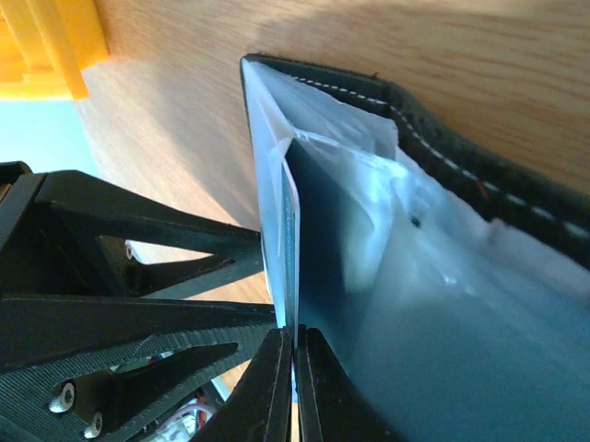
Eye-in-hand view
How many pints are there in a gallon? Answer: Eight pints
How far does the spot at (421,210) sit from the spot at (327,125)? Report lengths in inches. No need to be exact. Reply in plain English. Answer: About 1 inch apart.
The spot at (283,227) or the spot at (78,283), which one's closer? Reply in plain English. Answer: The spot at (283,227) is in front.
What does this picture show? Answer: A close-up of black gripper fingers at the edge of a crinkled, translucent plastic-like material with a dark stitched border beside it, on a wood-grain surface.
How far is the point @ (318,249) from where the picture was taken? Report lengths in inches. No need to be exact. Reply in plain English. Answer: About 4 inches.
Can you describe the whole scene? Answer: Black gripper fingers reach in from the lower left towards a folded, bluish translucent sheet that lies next to a dark edge with pale stitching. They are above a light brown wood-grain surface. Part of a yellow-orange object is visible in the top left corner, with a pale turquoise area below it.
For the spot at (327,125) and the spot at (176,149), which is farther from the camera? Reply in plain English. Answer: The spot at (176,149), by depth.
